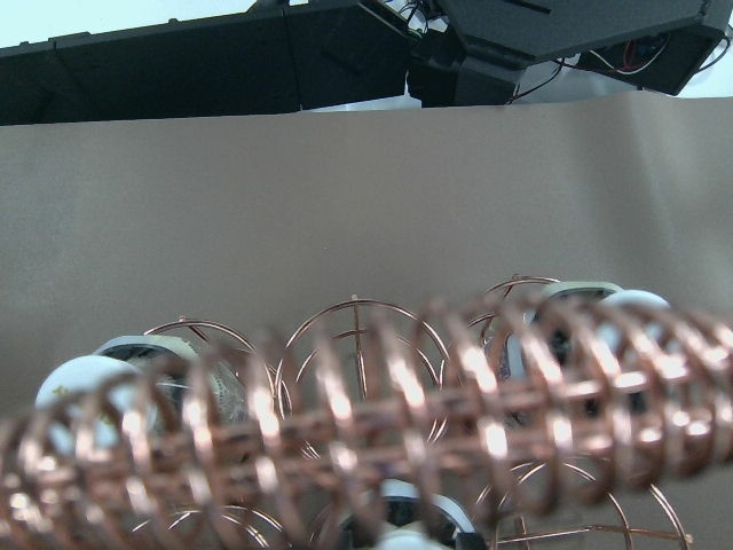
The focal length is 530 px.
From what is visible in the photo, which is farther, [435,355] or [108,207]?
[108,207]

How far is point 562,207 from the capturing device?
0.472 metres

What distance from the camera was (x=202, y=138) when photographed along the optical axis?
485 mm

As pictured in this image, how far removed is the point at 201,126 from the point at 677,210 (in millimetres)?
437

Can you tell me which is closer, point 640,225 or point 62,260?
point 62,260

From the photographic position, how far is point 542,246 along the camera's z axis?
45.7 centimetres

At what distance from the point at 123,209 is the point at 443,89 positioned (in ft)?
1.003

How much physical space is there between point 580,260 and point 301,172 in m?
0.254

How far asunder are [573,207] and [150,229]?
0.367 m

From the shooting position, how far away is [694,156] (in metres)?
0.499

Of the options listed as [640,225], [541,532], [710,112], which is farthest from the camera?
[710,112]

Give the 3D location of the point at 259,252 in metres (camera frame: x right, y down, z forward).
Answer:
(-0.090, -0.021, 0.445)

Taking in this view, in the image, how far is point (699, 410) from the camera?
9.27 inches

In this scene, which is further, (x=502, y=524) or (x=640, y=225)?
(x=640, y=225)

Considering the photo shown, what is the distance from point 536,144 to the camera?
0.496 m

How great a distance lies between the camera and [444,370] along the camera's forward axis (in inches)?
16.26

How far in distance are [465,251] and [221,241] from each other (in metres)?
0.206

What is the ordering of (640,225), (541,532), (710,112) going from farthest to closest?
(710,112) → (640,225) → (541,532)

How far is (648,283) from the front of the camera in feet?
1.473

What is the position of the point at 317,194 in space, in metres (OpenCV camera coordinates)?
(-0.043, -0.074, 0.468)

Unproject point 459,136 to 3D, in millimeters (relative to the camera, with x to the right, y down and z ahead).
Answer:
(86, -131, 496)

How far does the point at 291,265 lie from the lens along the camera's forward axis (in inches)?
17.41

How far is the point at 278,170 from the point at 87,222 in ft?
0.548
